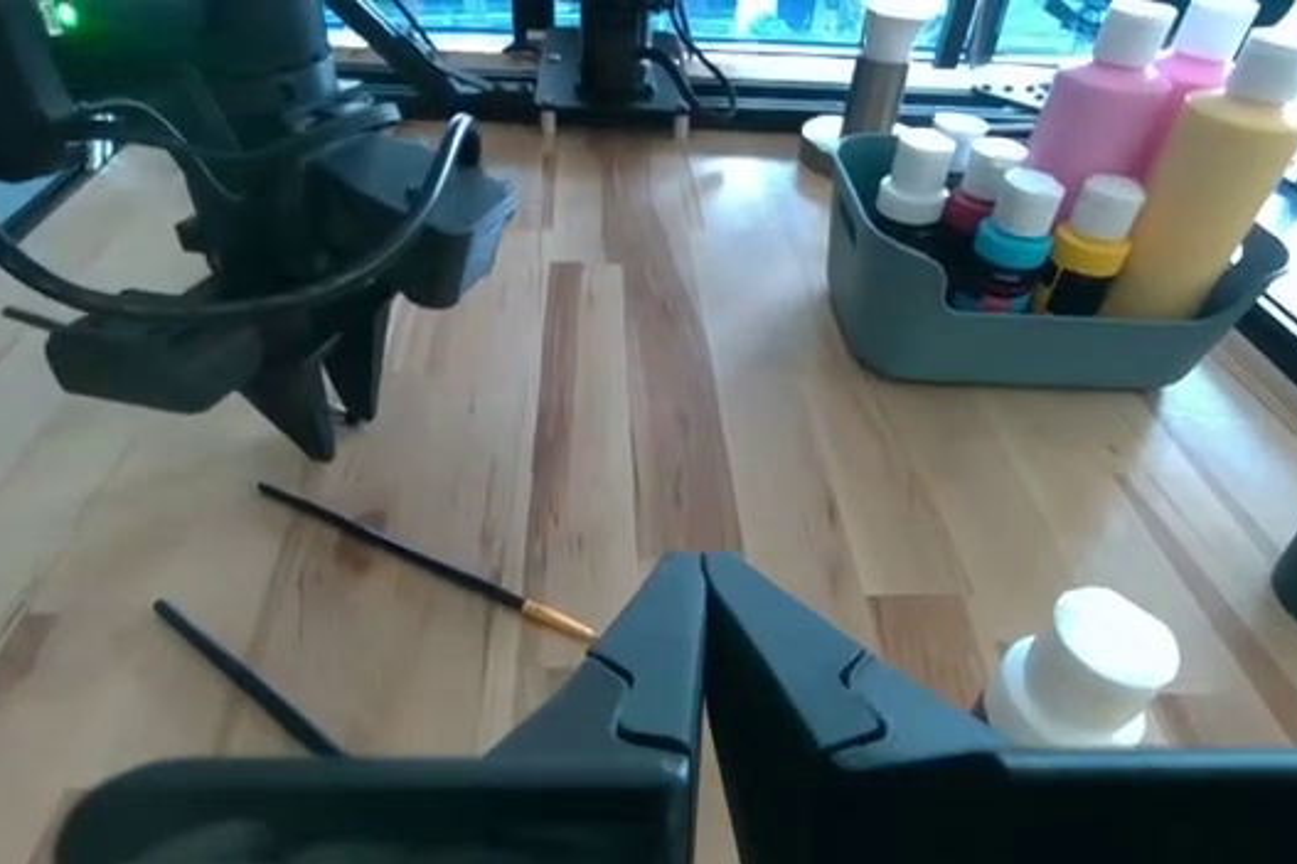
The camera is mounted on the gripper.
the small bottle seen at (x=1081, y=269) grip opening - 1.3in
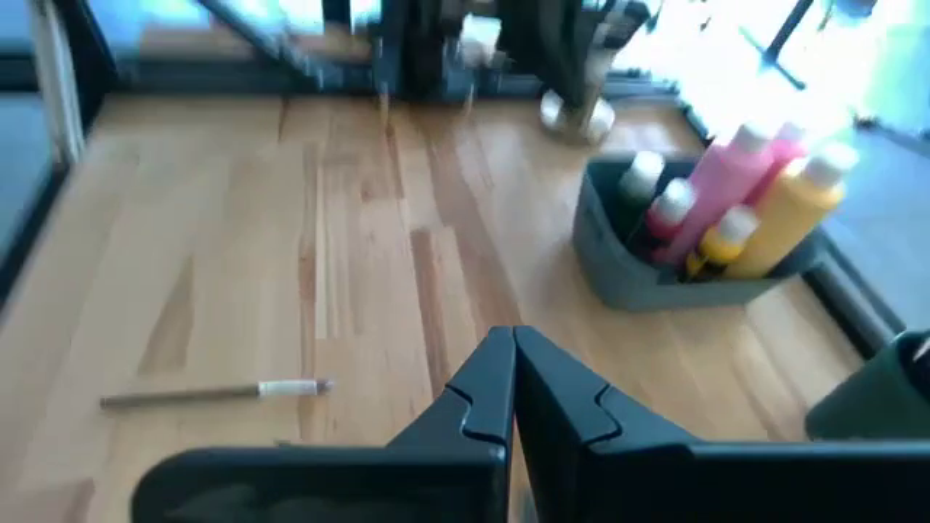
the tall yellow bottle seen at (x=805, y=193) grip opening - 2.0in
